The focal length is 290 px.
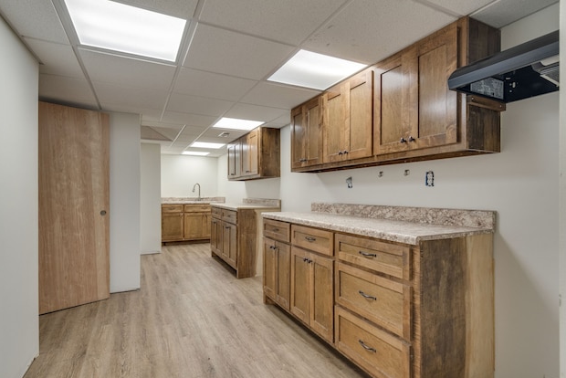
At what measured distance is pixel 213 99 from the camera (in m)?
3.04

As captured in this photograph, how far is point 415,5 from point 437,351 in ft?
5.94

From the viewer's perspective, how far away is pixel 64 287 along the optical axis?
3.06 m

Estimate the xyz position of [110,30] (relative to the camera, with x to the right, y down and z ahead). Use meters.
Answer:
(-1.08, -0.98, 1.82)

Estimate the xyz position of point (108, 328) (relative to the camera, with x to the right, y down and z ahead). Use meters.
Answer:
(-1.58, 1.26, 2.66)

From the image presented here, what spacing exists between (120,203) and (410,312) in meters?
3.37

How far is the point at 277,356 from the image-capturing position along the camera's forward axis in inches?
87.1

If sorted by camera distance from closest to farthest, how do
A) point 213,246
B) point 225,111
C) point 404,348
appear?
point 404,348
point 225,111
point 213,246

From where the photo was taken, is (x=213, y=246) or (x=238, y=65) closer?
(x=238, y=65)

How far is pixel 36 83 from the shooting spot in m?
2.17

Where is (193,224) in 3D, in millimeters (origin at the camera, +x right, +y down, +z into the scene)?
(-2057, 802, 6725)

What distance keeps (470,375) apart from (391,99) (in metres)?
1.75

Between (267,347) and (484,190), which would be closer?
(484,190)

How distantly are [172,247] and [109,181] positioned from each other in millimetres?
3175

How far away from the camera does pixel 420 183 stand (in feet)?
7.23

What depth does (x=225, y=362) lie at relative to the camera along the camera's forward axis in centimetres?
213

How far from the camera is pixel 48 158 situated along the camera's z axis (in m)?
2.97

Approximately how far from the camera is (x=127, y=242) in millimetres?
3633

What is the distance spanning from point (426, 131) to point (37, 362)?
3.11 meters

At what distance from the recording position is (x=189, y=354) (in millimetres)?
2234

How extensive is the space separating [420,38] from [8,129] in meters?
2.57

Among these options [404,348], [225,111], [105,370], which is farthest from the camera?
[225,111]
